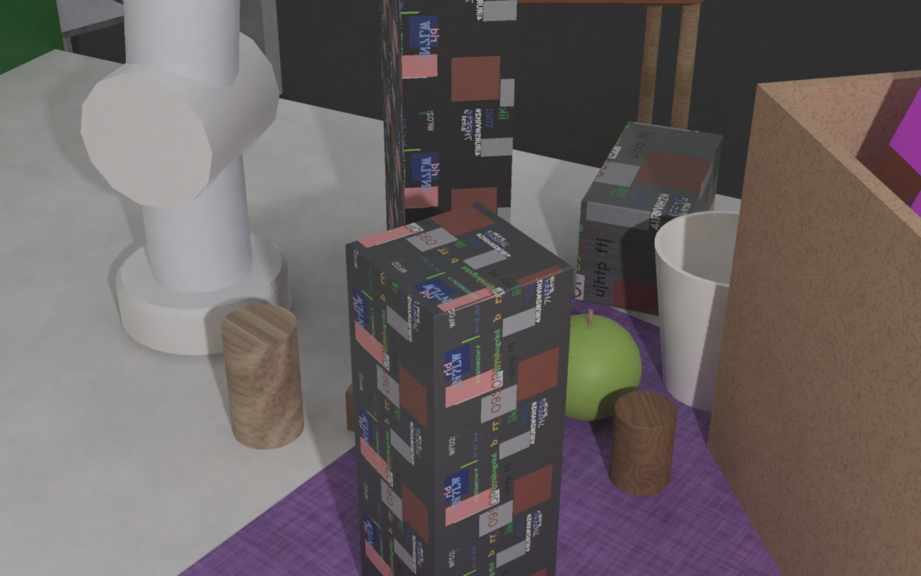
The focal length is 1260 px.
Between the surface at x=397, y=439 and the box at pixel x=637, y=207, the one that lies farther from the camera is the box at pixel x=637, y=207.
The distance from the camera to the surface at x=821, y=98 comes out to 59.6 cm.
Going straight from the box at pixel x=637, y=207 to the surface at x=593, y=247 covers 4.2 cm.
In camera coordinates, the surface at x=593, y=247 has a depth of 81.6 cm.
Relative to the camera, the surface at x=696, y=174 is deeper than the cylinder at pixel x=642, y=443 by 17.8 cm.
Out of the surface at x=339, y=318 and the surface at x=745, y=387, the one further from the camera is the surface at x=339, y=318.
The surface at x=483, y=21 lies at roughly 64.2 cm from the camera.
